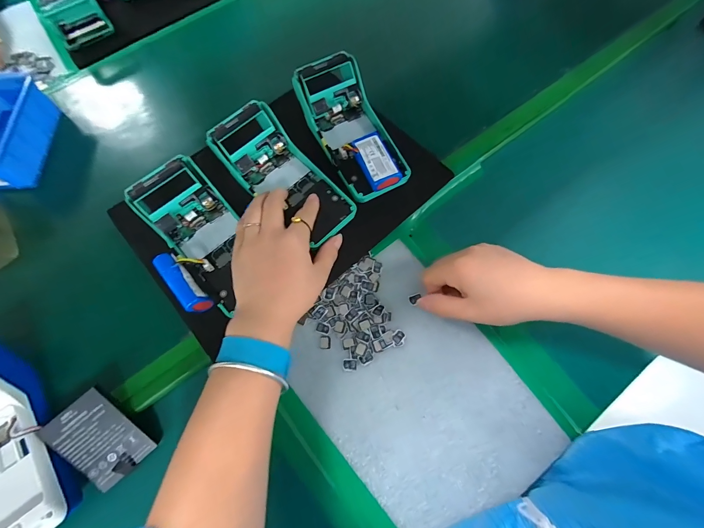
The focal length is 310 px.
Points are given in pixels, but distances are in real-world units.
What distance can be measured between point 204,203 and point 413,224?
0.244 m

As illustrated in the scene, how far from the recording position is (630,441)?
247mm

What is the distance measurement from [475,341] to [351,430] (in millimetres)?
159

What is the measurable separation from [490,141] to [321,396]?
0.374 meters

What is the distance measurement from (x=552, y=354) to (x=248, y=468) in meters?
0.315

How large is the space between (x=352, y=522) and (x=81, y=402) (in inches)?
11.05

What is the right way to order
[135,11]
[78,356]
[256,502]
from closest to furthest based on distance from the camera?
[256,502] → [78,356] → [135,11]

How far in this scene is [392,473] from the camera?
297mm

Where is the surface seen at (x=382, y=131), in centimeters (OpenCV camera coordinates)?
(3.8, -16.4, 38.1)

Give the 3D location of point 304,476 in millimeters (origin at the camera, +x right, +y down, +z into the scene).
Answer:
(-47, 210, 306)

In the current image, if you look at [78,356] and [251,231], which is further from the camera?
[78,356]

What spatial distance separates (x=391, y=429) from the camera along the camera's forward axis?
30.9 centimetres

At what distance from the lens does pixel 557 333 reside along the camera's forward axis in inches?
13.25

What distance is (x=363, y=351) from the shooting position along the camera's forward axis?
33.4 centimetres

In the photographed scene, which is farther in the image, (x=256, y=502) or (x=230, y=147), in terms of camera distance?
(x=230, y=147)

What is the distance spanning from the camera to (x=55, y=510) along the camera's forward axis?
26.6 centimetres

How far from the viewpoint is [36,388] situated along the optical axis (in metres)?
0.313

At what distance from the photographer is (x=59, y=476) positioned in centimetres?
28.1

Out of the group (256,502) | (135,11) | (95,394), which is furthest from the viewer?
(135,11)

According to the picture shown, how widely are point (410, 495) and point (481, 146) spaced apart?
0.403 meters

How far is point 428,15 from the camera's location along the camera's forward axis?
82.5 cm

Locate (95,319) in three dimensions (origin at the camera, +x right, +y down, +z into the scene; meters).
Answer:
(-0.325, 0.070, 0.394)

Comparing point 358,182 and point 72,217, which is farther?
point 72,217
